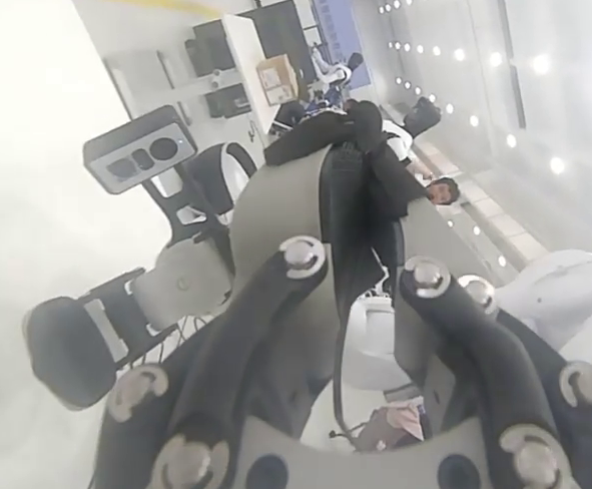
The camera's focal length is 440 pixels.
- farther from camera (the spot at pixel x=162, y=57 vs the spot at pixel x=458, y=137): the spot at pixel x=458, y=137
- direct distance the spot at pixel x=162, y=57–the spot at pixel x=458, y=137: 500 cm
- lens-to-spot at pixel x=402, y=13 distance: 595 cm
